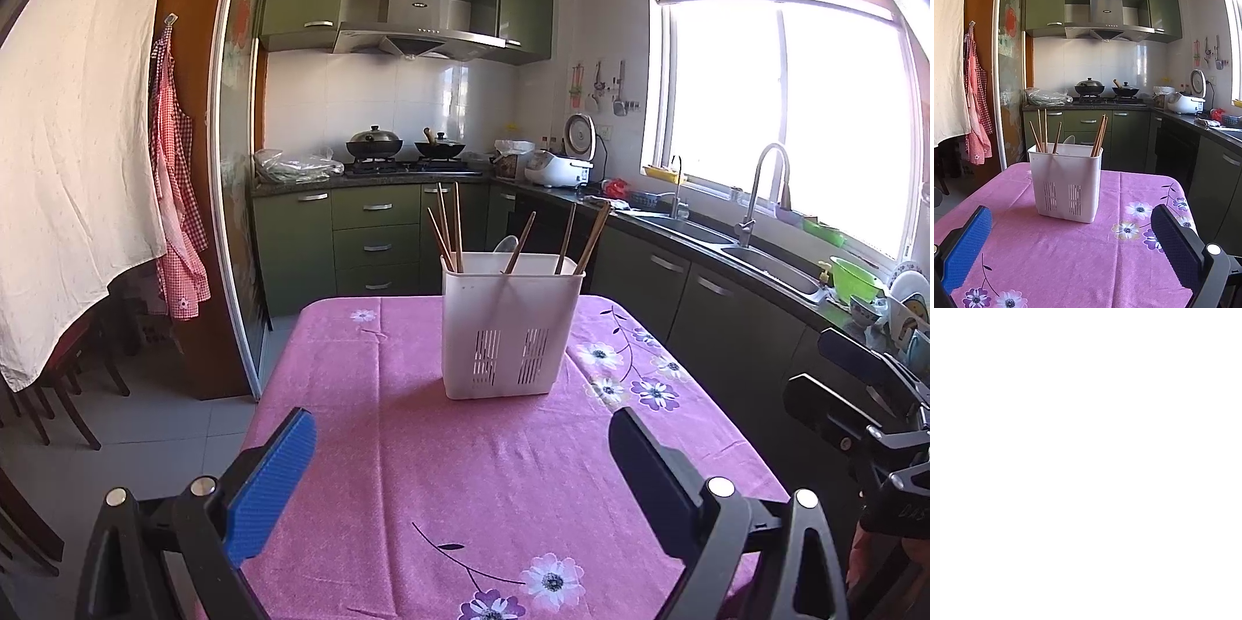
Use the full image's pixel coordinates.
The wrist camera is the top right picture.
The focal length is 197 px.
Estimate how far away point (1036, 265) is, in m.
0.30
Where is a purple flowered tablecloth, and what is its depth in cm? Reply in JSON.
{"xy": [1071, 263], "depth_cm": 30.6}
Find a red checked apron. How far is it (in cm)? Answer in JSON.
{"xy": [976, 97], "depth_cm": 127.1}
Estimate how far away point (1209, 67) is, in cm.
139.9
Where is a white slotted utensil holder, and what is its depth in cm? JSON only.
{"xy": [1066, 181], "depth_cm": 38.3}
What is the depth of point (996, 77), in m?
1.22
